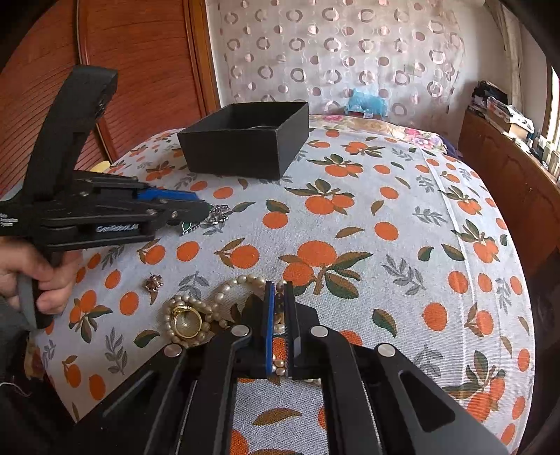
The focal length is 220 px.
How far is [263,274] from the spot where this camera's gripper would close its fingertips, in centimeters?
2.2

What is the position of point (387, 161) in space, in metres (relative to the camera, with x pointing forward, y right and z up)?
(0.240, 0.139, 0.096)

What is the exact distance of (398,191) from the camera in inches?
7.74

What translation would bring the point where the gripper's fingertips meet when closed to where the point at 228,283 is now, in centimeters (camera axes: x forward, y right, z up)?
(1.2, -3.6, 0.4)

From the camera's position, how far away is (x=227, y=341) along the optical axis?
72mm

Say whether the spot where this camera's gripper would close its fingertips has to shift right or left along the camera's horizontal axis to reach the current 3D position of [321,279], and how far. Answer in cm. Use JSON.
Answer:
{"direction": "right", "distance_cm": 2.7}

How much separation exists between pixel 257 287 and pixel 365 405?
103mm

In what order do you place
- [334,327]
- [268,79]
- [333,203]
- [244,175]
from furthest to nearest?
[268,79] → [244,175] → [333,203] → [334,327]

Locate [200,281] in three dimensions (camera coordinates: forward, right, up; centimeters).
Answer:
(14.4, -5.6, -3.2)

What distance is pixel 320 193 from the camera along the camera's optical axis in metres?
0.200

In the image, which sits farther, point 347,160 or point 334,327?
point 347,160

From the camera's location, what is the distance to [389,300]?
0.122 meters

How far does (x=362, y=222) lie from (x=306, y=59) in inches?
79.67

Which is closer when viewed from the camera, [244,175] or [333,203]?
[333,203]

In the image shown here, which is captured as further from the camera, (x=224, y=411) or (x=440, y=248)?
(x=440, y=248)

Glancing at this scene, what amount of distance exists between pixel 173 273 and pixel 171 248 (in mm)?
28

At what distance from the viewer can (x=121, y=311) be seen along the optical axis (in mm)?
127

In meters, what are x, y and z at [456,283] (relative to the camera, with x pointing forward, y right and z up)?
(0.120, 0.135, -0.036)

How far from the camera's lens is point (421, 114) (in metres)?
1.388

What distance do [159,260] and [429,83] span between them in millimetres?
2157

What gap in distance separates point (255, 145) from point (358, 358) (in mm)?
193

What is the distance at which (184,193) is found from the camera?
0.186 m

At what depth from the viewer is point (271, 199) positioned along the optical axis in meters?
0.200

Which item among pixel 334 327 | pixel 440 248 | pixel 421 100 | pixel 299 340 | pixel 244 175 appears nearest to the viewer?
pixel 299 340

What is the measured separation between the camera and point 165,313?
0.126 meters

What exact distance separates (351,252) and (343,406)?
0.118 m

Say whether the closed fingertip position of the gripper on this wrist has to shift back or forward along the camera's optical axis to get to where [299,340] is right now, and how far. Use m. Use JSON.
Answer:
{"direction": "back", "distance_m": 0.052}
